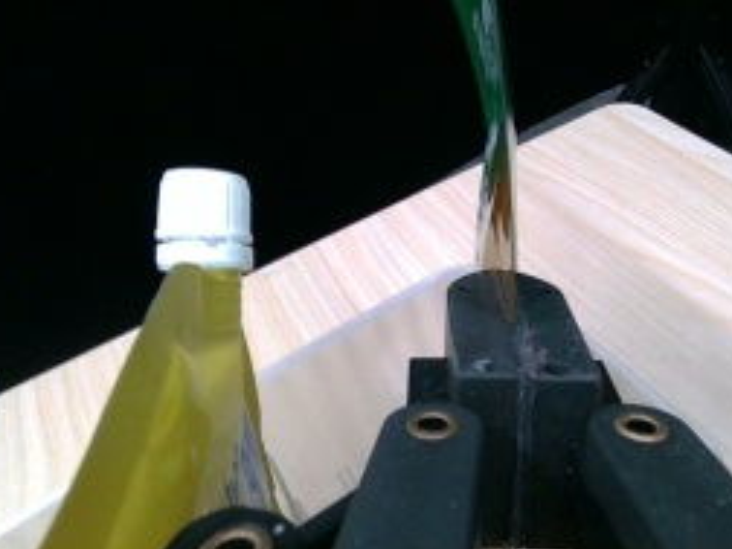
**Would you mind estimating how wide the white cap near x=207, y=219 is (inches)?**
0.8in

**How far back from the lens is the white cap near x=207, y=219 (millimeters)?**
134mm

